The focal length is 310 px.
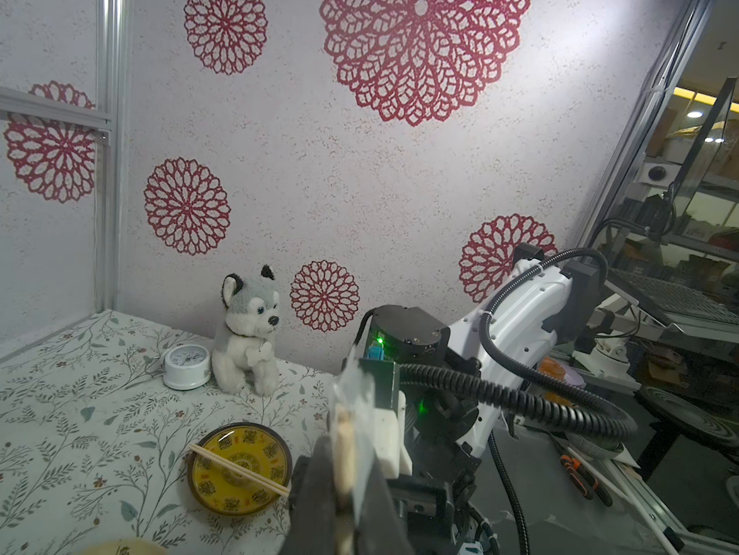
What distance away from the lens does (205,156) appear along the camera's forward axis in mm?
681

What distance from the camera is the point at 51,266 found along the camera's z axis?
608 mm

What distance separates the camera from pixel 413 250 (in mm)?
712

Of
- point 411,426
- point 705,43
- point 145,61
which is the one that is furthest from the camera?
point 145,61

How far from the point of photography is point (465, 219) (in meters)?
0.689

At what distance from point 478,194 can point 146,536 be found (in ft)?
2.447

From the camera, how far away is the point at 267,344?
0.622 meters

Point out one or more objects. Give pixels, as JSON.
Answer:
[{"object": "packaging", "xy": [356, 385]}]

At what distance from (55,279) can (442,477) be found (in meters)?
0.830

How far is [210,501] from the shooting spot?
0.420 metres

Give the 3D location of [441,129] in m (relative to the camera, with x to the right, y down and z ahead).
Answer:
(0.145, -0.285, 0.643)

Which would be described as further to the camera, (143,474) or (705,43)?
(705,43)

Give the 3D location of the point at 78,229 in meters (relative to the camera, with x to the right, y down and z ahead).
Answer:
(-0.650, -0.102, 0.652)

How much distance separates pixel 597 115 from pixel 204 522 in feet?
2.990

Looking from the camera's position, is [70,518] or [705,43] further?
[705,43]

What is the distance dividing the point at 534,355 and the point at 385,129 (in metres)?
0.493

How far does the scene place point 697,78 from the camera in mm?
580

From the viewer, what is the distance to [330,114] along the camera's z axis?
25.45 inches
